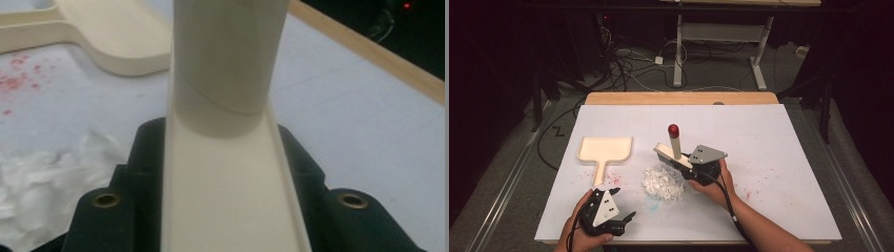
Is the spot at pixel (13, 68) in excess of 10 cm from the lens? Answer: Yes
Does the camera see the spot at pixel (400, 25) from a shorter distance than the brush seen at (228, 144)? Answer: No
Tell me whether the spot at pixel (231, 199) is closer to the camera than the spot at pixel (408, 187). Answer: Yes
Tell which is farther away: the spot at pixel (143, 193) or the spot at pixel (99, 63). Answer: The spot at pixel (99, 63)
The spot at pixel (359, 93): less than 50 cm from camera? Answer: Yes
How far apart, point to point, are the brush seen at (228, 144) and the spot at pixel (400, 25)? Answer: 200.5 cm
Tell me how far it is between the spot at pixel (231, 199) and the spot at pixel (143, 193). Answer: 2.1 cm
